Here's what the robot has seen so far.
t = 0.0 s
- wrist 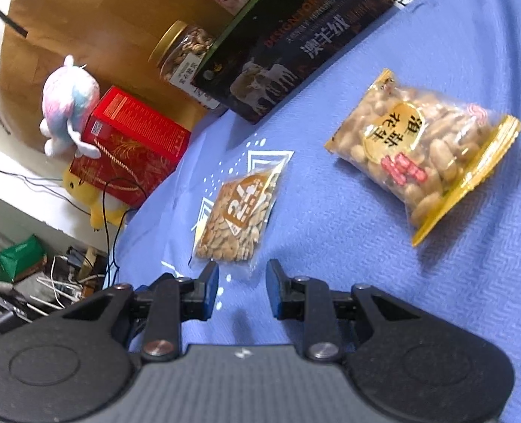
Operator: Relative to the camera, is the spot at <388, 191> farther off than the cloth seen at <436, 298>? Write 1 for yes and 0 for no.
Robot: 1
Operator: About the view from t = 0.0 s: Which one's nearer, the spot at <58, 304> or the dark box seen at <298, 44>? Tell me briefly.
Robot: Should be the dark box seen at <298, 44>.
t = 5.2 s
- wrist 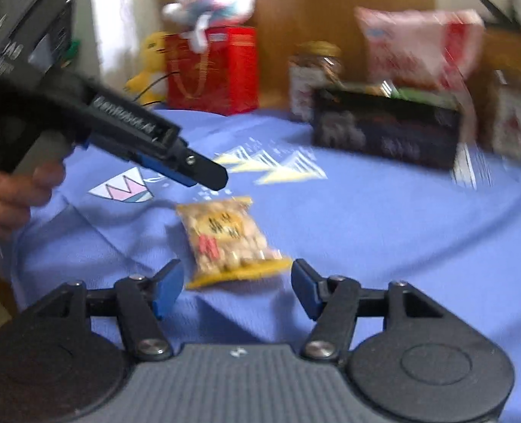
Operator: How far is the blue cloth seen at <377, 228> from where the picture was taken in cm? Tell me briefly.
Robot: Looks like 20 centimetres.
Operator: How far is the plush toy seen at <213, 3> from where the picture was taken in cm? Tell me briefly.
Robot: 43 centimetres, roughly.
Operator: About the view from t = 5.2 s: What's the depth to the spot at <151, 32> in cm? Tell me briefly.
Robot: 71 centimetres, roughly.
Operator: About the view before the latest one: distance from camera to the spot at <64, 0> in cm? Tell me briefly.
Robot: Estimated at 30 centimetres.
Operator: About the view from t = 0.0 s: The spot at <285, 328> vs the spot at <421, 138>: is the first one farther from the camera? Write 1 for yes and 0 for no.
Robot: 1
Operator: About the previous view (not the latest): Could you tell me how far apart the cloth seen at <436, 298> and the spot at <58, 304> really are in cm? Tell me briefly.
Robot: About 98 centimetres.
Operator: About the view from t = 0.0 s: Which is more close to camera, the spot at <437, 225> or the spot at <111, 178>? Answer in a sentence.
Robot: The closer one is the spot at <437, 225>.
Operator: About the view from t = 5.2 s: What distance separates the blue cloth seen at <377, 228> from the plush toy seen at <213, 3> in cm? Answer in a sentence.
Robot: My estimate is 50 centimetres.
